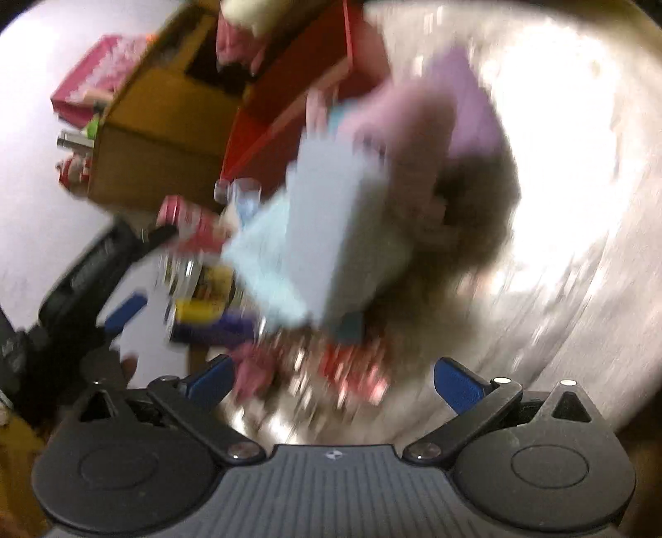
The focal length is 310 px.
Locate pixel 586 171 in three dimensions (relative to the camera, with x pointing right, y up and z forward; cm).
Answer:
(15.3, 7.1, 13.0)

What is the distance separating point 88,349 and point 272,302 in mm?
165

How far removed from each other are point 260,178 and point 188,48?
1.05 m

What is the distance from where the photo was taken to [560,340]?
13.4cm

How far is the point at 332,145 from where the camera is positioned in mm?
143

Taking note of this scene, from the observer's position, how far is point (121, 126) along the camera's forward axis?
637 mm

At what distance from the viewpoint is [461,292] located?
18.9cm

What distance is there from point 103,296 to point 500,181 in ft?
0.87

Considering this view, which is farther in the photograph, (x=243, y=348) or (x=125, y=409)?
(x=243, y=348)

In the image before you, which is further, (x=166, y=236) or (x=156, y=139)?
(x=156, y=139)

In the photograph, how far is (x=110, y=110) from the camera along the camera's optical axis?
607mm

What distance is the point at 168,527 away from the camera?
0.105 ft

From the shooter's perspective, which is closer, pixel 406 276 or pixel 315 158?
pixel 315 158

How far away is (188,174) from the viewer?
901 millimetres

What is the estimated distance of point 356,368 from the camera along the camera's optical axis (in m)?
0.24

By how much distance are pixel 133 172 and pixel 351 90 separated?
3.058 ft

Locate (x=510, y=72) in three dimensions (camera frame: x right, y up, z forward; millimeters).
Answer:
(141, 173, 170)
